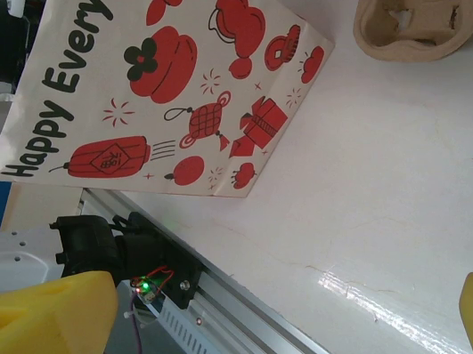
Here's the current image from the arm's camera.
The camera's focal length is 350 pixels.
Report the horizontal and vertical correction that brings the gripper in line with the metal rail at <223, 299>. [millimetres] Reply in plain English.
79 millimetres to the left and 276 millimetres down, roughly.
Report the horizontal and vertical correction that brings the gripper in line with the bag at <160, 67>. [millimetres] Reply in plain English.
94 millimetres to the left and 21 millimetres up, roughly.
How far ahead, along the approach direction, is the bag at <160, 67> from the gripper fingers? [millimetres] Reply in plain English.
193 millimetres.
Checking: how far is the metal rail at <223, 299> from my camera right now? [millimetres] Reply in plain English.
Approximately 439 millimetres.
